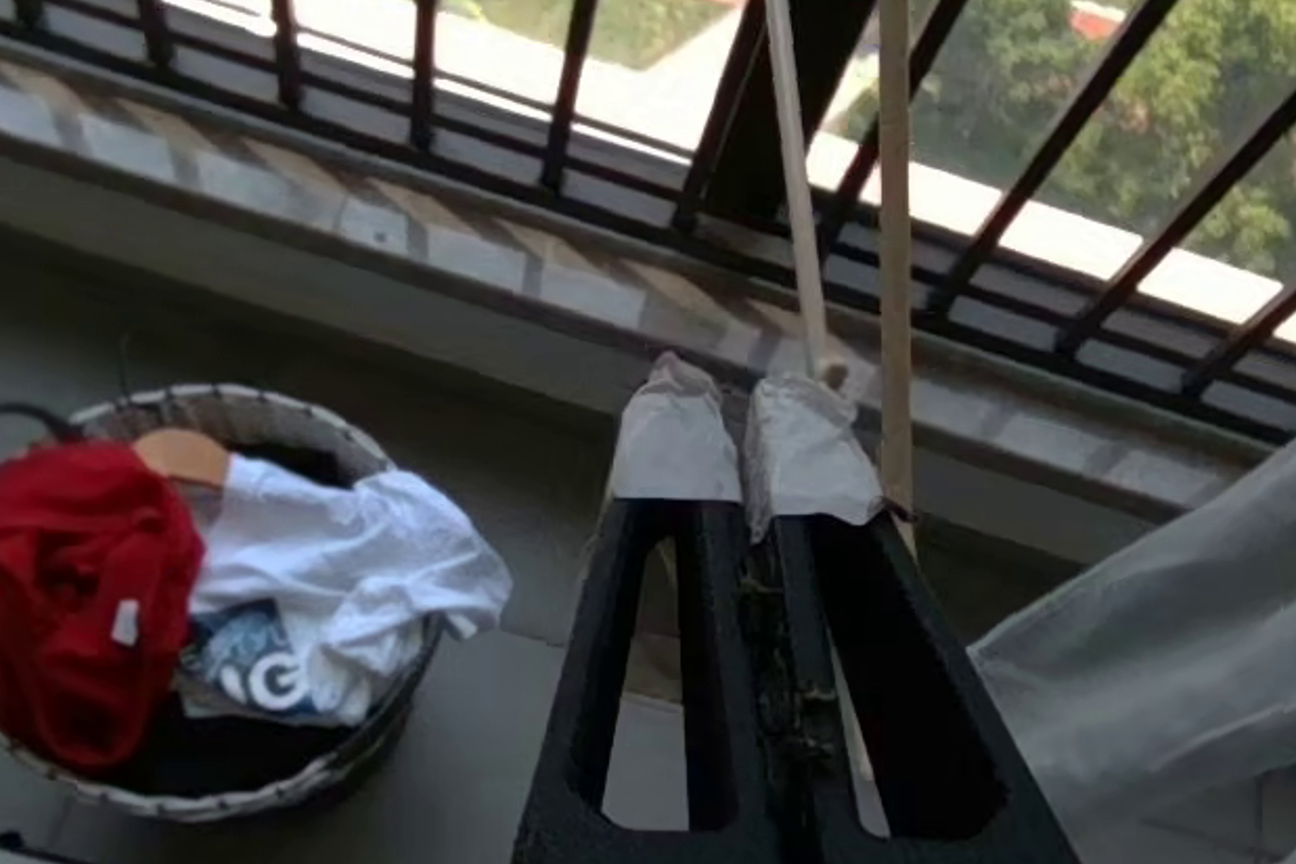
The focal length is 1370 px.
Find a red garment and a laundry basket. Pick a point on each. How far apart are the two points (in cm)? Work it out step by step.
Red garment: at (70, 542), depth ≈ 99.9 cm
Laundry basket: at (218, 768), depth ≈ 104.5 cm
Difference across the image ≈ 20.0 cm
Depth difference = 104.5 − 99.9 = 4.6 cm
Straight-line distance = √(difference across the image² + depth difference²) = √(20.0² + 4.6²) = 20.5 cm
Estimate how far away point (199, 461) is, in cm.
110.1
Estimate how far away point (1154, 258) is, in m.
1.154
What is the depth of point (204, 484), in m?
1.096
